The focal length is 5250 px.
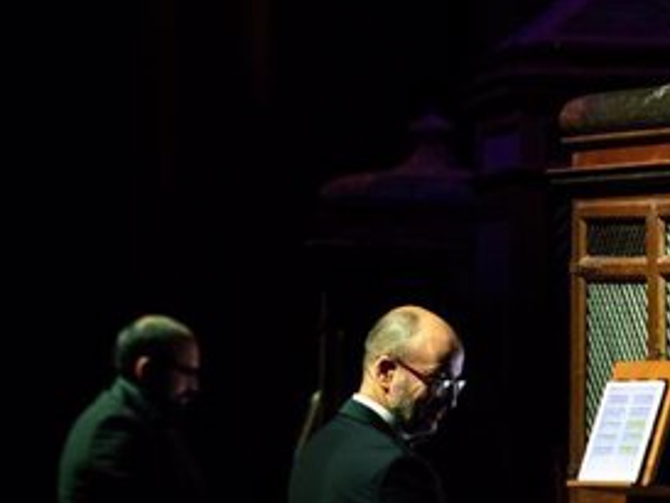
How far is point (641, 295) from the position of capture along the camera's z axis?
13.4 m

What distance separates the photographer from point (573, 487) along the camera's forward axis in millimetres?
13274

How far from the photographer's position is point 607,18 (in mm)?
16163

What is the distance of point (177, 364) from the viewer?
1570 cm

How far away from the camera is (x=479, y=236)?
16991 mm

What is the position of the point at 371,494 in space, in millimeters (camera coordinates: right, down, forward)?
(76, 502, 10828)

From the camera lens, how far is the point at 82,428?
15685 millimetres

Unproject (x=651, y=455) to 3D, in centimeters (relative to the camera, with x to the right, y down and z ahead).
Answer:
(77, 49, 1271)

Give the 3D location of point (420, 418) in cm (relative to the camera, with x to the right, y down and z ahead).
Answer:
(18, 36, 1116)

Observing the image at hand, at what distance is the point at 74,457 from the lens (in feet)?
51.1

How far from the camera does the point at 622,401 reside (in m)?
13.1

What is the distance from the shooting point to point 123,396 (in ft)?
51.3
